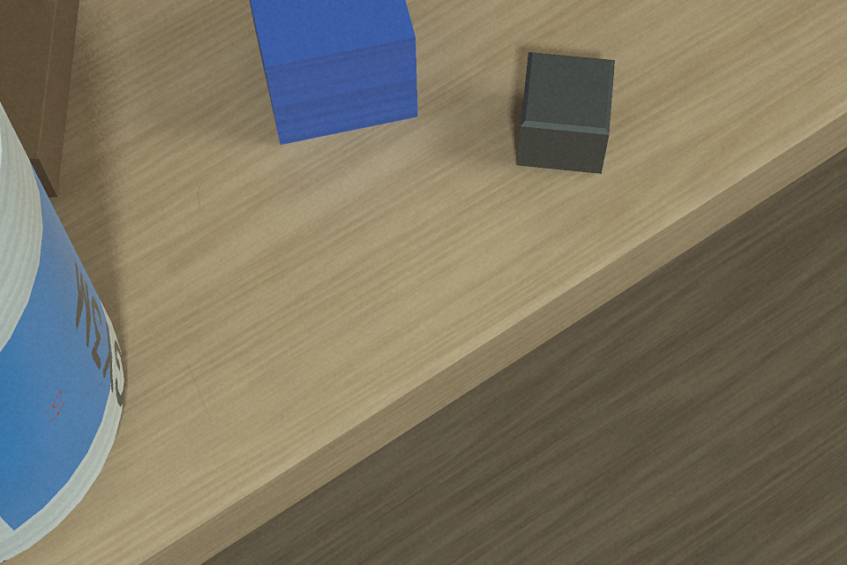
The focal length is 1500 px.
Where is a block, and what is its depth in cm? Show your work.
Position in the image: (565, 112)
Edges: (560, 168), (572, 57)
Size in the image = √((572 - 560)² + (168 - 57)²) = 112 px
Physical size ≈ 2.8 cm
Depth = focal length · physical size / size in the image = 1500 · 2.8 / 112 = 37.5 cm
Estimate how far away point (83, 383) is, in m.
0.310
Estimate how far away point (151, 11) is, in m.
0.396
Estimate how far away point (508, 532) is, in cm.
125.9
